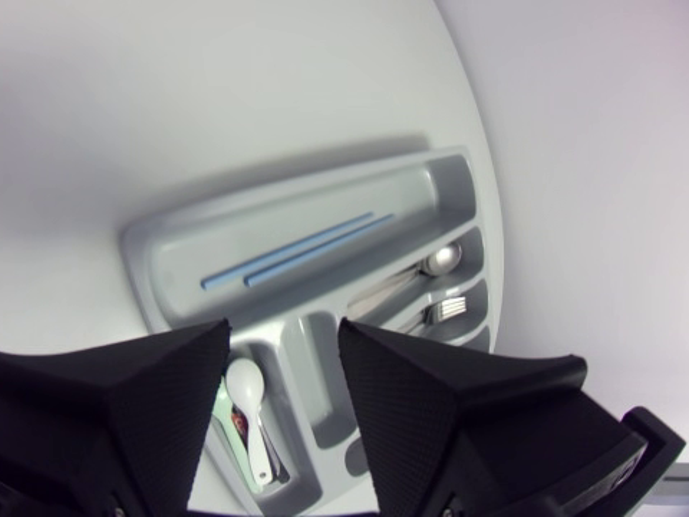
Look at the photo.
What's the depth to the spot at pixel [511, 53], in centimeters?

Estimated at 44.3 cm.

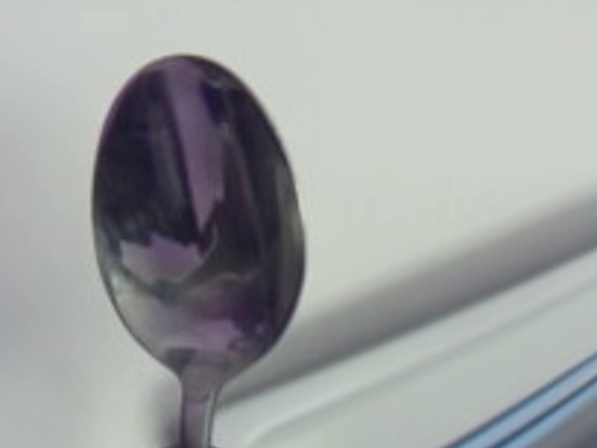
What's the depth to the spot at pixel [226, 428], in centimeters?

Estimated at 18.9 cm.

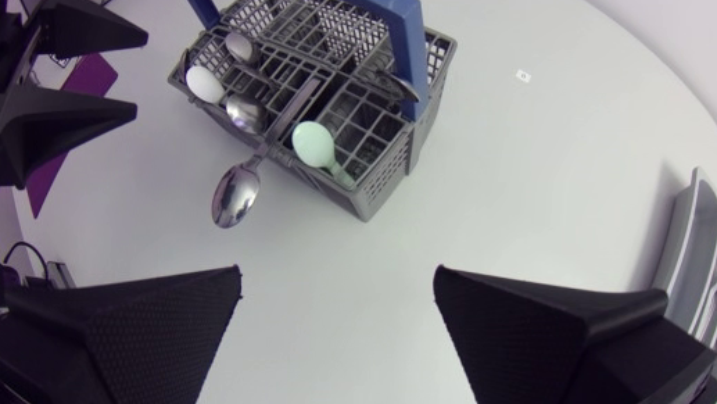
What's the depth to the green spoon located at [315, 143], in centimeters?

Estimated at 18.1 cm.

